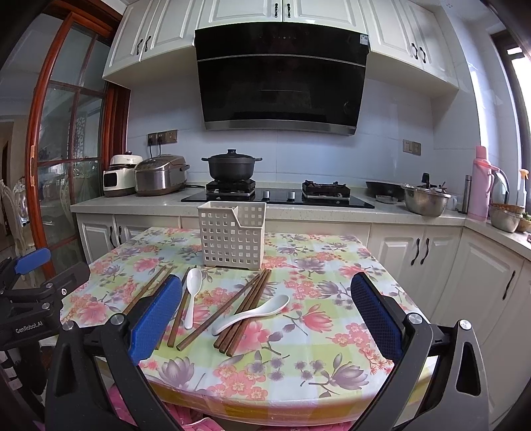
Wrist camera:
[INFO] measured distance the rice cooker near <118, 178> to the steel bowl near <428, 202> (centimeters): 155.9
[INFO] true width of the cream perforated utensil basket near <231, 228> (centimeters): 14.7
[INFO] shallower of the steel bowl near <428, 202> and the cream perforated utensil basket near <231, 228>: cream perforated utensil basket
